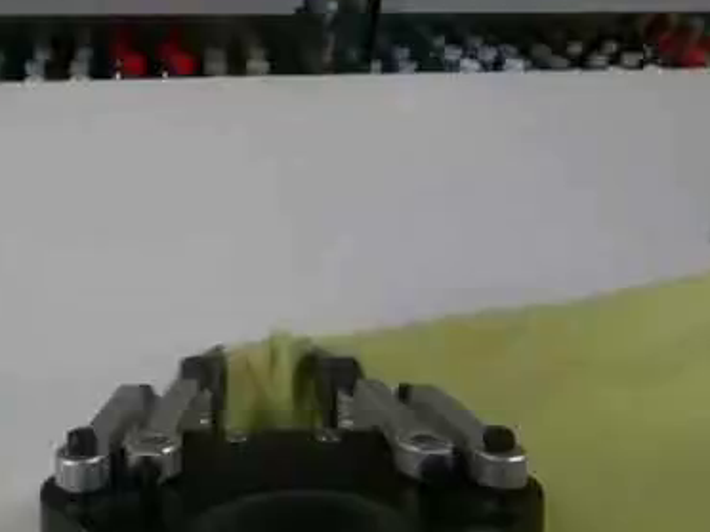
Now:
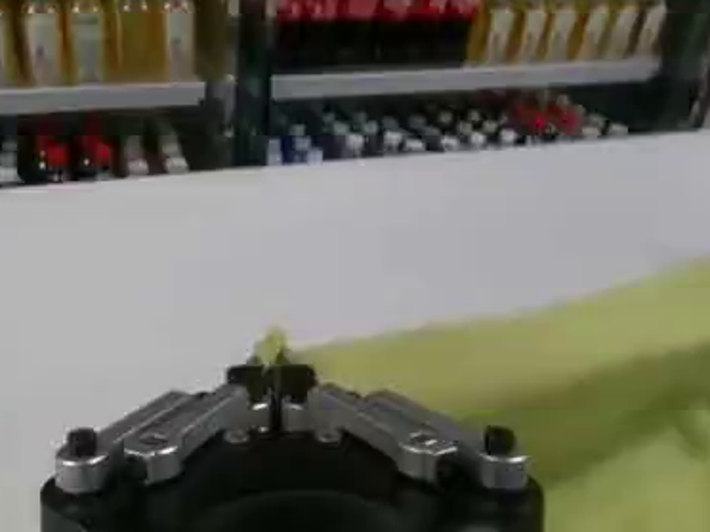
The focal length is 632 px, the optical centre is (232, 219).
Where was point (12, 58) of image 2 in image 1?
out of view
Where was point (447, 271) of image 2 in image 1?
[650, 221]
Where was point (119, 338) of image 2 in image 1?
[203, 277]
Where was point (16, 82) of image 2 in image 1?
out of view
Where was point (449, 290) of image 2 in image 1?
[659, 247]
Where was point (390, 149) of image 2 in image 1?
hidden
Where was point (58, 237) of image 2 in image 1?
[129, 141]
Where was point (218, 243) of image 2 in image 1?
[333, 162]
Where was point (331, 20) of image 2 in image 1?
out of view
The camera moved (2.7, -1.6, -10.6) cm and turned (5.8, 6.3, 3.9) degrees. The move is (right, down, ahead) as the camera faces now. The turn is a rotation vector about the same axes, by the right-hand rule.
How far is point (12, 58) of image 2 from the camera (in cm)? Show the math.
Same point in image 1: out of view, so can't triangulate
Estimated depth ≈ 96.9 cm
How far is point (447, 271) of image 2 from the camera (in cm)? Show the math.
Same point in image 1: (650, 221)
Lens distortion: small
With the camera's turn undone = (650, 221) rotated by (-5.8, -6.3, -3.9) degrees = (559, 259)
Parallax in x = 559 − 447 = 112 px
Pixels from centre = 559 − 232 = 327 px
Depth = (focal length × move right − pixels from centre × move ahead) / parallax = (632 × 2.7 − 327 × (-10.6)) / 112 = (1706.4 − (-3466.2)) / 112 = 5172.6 / 112 = 46.2 cm
